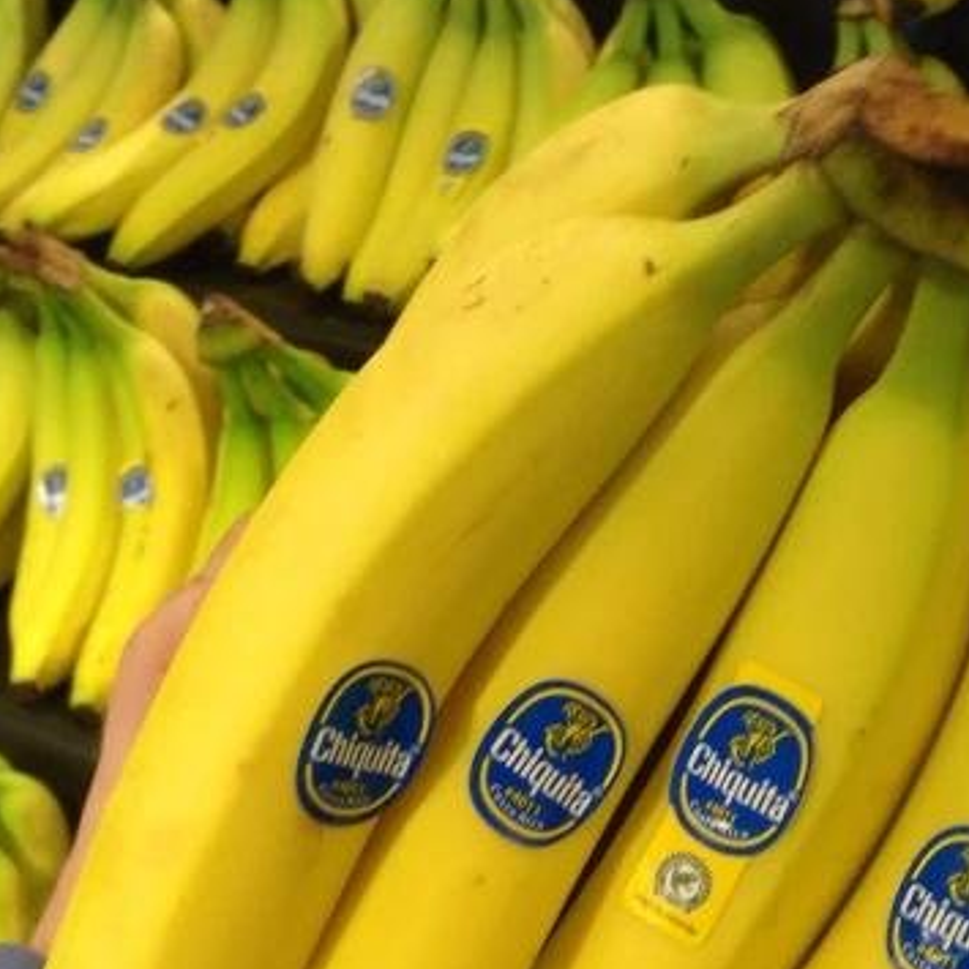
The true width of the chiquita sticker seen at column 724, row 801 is 2.0 centimeters.
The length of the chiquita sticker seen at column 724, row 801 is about 4.5 centimeters.
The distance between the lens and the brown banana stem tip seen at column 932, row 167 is 32.1 centimeters.
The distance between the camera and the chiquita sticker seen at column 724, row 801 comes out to 34.4 centimeters.
